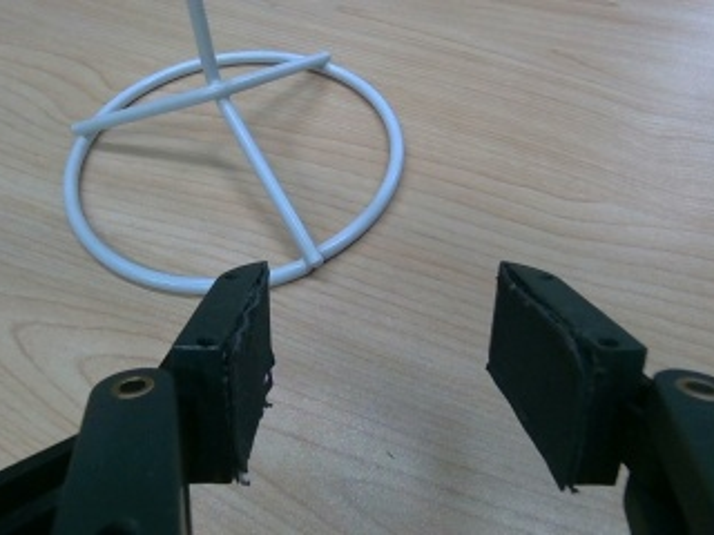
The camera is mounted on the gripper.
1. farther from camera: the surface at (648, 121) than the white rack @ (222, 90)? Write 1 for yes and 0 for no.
1
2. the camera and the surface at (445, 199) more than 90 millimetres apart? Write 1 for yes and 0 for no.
1
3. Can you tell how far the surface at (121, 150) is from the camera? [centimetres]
20.1 centimetres
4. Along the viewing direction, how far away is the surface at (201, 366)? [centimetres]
6.8 centimetres
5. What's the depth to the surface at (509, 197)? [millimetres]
186 millimetres
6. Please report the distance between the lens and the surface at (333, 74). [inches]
8.8 inches
